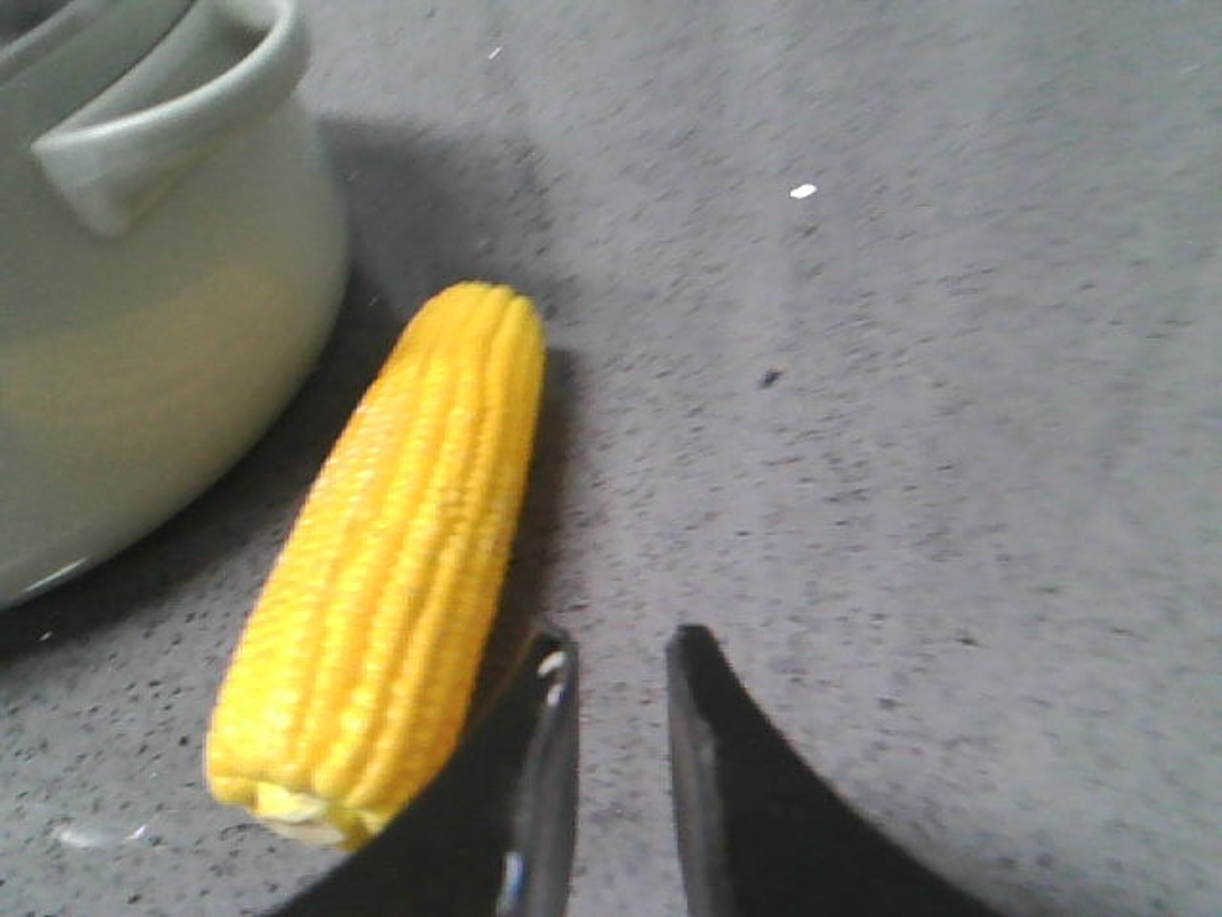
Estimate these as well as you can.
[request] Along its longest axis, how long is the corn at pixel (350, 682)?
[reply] approximately 153 mm
